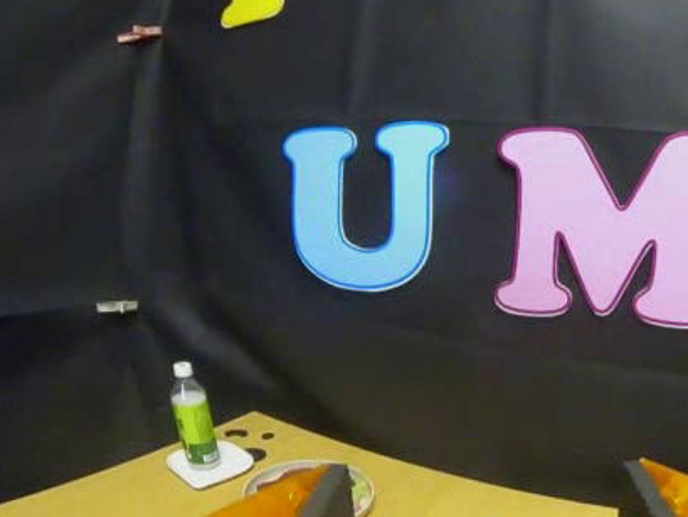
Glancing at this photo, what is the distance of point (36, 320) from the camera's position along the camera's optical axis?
1.100 meters

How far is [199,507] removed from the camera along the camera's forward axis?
2.501 feet

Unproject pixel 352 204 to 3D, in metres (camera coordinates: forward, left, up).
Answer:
(0.949, -0.012, 0.106)

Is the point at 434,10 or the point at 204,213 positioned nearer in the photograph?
the point at 434,10

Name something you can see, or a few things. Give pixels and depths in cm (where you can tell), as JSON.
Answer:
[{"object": "small white coaster", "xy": [211, 465], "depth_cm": 88.4}, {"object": "plate", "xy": [359, 489]}]

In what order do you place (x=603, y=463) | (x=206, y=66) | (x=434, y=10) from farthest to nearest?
(x=206, y=66) > (x=434, y=10) > (x=603, y=463)

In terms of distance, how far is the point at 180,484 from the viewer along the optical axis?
2.731 ft

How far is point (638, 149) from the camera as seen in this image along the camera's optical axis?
25.51 inches

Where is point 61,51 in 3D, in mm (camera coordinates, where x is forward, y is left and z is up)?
(1063, 684, 519)

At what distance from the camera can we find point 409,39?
33.16 inches

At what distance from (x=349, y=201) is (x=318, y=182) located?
0.258 ft

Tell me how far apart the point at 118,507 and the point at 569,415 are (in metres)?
0.734

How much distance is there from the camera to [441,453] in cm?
91.4

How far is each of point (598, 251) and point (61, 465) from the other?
50.38 inches

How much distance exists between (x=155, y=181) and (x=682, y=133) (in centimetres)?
111.2

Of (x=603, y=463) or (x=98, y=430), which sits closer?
(x=603, y=463)

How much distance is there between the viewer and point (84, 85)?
1.130 m

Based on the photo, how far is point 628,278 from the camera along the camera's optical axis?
2.233 feet
